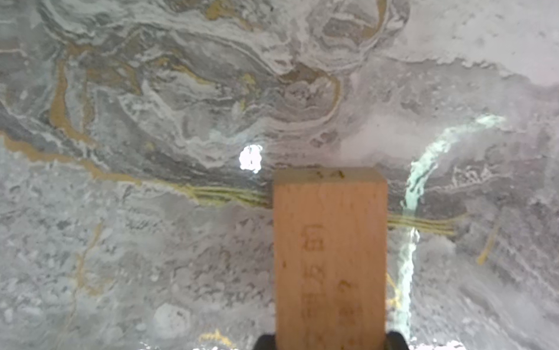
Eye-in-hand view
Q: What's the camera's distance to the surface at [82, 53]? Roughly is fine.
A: 11 centimetres
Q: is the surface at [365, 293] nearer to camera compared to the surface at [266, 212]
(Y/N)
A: Y
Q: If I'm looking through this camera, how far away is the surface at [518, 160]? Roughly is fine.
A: 11 centimetres
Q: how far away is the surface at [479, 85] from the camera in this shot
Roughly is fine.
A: 11 centimetres
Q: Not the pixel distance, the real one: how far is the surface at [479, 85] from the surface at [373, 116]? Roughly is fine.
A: 3 centimetres
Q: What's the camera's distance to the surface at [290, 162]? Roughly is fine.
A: 11 centimetres
